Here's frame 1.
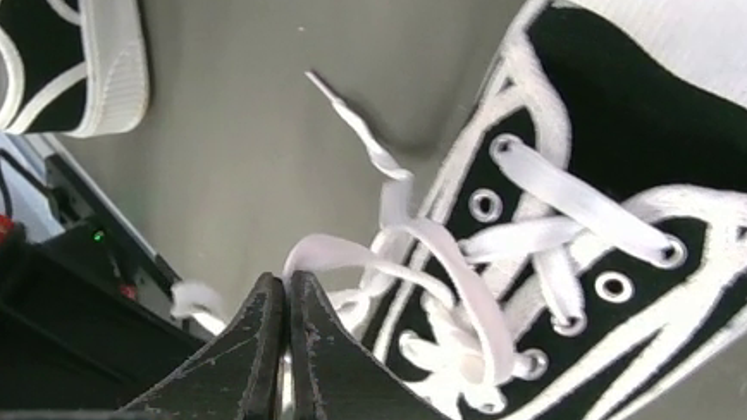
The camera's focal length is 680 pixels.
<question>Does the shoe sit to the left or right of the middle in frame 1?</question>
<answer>right</answer>
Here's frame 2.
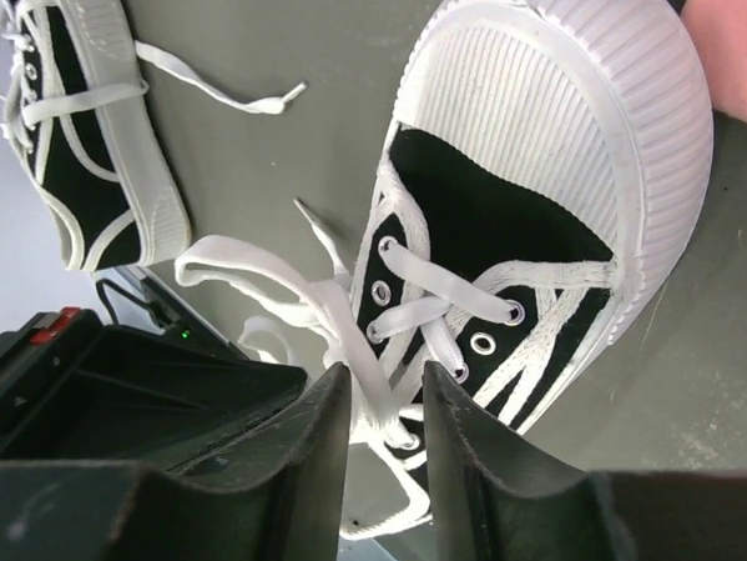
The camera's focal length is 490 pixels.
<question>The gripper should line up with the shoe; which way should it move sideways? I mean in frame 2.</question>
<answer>right</answer>
